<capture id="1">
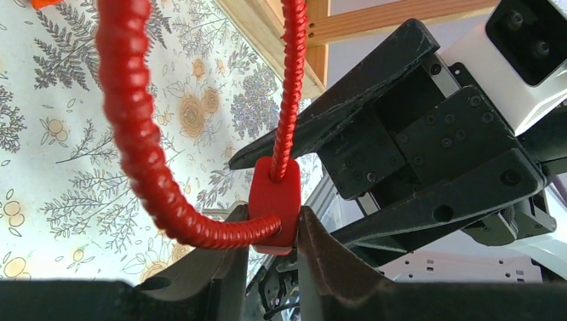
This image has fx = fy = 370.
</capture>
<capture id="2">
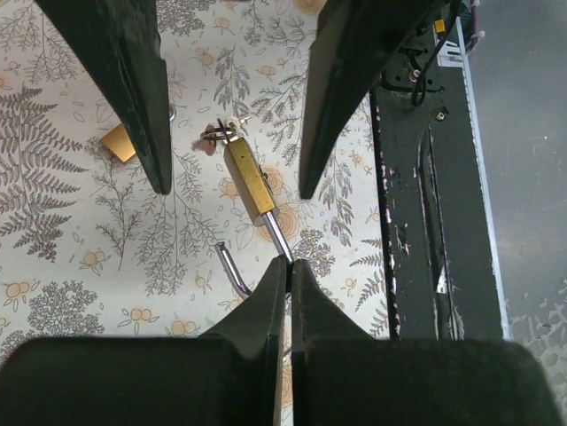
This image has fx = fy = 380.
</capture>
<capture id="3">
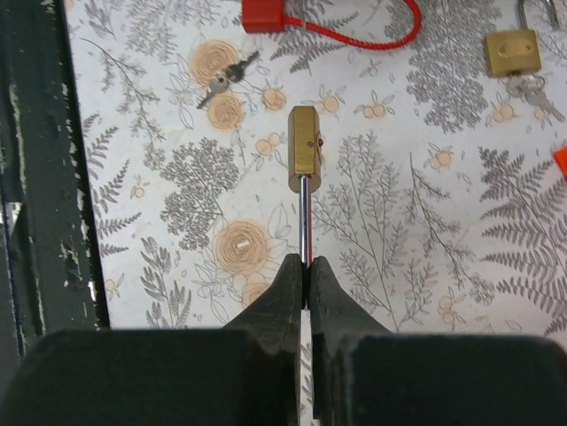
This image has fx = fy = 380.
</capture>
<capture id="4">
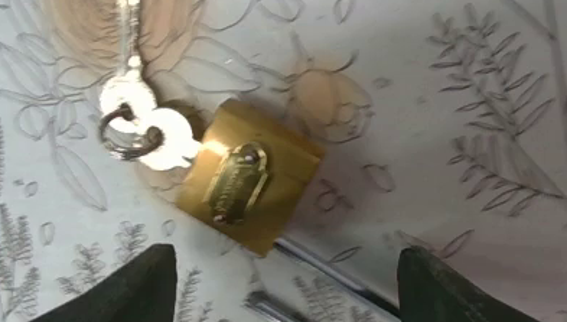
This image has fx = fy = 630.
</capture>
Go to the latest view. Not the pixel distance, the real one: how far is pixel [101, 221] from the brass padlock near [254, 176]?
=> approx. 52mm
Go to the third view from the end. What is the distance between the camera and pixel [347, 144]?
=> approx. 398mm
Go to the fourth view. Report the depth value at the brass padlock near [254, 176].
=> approx. 141mm
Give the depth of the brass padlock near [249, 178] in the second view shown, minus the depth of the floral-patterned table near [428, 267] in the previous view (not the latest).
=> -121mm
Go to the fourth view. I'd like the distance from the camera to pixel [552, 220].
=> approx. 140mm
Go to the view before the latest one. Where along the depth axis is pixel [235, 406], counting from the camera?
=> approx. 31mm
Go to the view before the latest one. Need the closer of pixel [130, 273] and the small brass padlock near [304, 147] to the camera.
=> the small brass padlock near [304, 147]
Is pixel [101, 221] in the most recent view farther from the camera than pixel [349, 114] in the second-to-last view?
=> no
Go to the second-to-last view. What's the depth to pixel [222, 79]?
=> approx. 305mm
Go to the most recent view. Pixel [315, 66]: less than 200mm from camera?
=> yes
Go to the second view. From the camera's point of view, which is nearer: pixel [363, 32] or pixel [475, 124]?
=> pixel [363, 32]
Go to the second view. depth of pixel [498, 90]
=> approx. 455mm
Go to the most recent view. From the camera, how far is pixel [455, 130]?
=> approx. 139mm
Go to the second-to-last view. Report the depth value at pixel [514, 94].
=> approx. 276mm
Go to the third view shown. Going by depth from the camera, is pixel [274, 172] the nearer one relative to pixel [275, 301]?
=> no
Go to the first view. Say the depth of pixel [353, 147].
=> approx. 229mm
